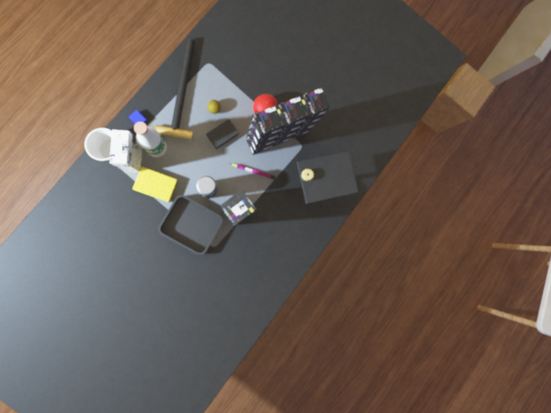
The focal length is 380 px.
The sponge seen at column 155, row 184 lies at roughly 44.5 inches from the camera.
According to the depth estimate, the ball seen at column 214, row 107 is 45.4 inches from the camera.
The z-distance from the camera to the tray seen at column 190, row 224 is 45.8 inches.
